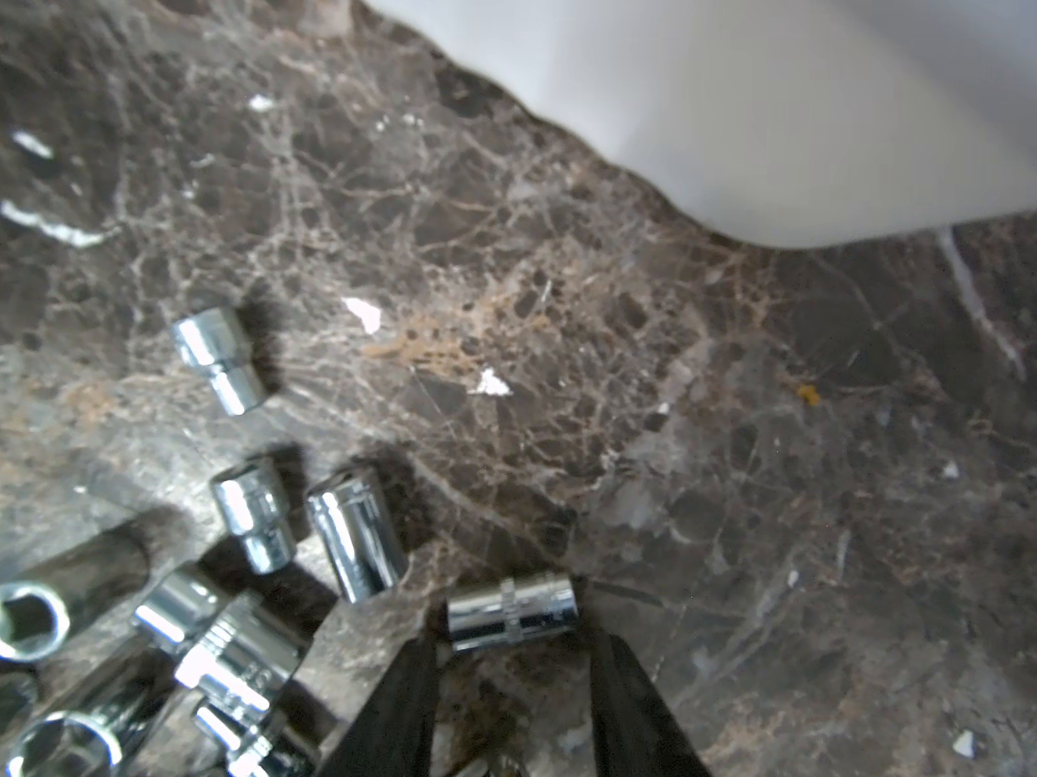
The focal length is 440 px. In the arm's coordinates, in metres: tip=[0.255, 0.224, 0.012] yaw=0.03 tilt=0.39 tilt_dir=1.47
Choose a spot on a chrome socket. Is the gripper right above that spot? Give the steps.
Chrome socket: at (516, 610)
Spot straight below the gripper: (510, 643)
Gap right in the image ≈ 0.001 m
Gap up in the image ≈ 0.010 m
Image right, in the arm's axes = (cos(yaw), sin(yaw)) = (cos(0.03), sin(0.03)) = (1.000, 0.030)
Image up, in the arm's axes = (-sin(yaw), cos(yaw)) = (-0.030, 1.000)
Move = gap right * image right + gap up * image up = 0.001 * (1.000, 0.030) + 0.010 * (-0.030, 1.000) = (0.001, 0.010) m
New position = tip + move = (0.255, 0.224) + (0.001, 0.010) = (0.256, 0.234) m
Length of the move = sqrt(0.001^2 + 0.010^2) = 0.010 m
Lined up (within 0.02 m)? 0.010 < 0.02, so yes
